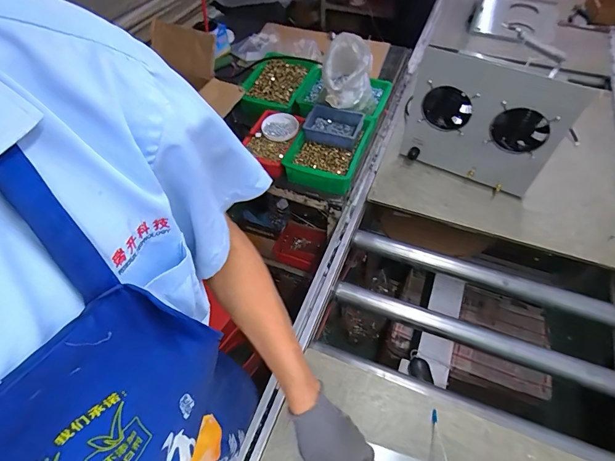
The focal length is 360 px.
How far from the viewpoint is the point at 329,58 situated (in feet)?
2.968

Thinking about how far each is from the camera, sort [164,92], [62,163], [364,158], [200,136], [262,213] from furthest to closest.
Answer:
[262,213], [364,158], [200,136], [164,92], [62,163]

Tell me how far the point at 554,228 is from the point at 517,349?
0.296 meters

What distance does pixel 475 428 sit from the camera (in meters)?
0.630

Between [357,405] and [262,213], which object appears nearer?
[357,405]

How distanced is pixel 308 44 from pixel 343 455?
112.1 cm

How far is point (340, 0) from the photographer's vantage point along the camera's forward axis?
6.866ft

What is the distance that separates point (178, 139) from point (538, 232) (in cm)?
84.8

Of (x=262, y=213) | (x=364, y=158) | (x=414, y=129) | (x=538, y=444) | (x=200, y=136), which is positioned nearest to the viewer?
(x=200, y=136)

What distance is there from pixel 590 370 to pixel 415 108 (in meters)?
0.649

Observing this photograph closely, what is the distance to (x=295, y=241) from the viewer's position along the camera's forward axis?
125.5 cm

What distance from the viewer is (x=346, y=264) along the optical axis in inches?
47.13

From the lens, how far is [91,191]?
22.4cm

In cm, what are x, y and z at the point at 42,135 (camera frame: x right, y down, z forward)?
(-13.8, -5.0, 19.0)

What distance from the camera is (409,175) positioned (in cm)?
95.5

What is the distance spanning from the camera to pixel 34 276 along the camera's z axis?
18.9 cm

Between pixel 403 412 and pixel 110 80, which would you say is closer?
pixel 110 80

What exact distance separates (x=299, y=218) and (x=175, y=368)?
3.316 ft

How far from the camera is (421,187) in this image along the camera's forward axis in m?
0.921

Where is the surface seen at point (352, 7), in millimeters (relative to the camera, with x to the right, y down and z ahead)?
(255, -1269, 2077)

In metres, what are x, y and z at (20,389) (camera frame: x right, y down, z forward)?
(-0.150, 0.083, 0.191)

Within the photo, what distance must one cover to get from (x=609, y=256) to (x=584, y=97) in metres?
0.359

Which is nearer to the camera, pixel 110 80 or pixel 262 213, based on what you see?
pixel 110 80
